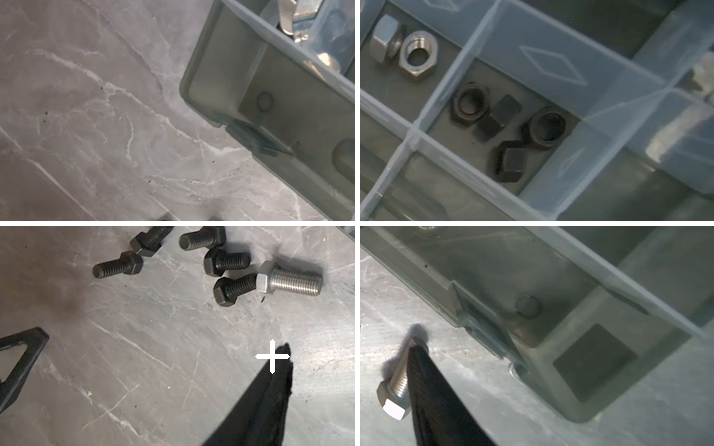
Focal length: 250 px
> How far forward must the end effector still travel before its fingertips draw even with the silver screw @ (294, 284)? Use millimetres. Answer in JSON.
{"value_mm": 93}
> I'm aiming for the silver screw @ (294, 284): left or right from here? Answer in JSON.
{"value": "left"}
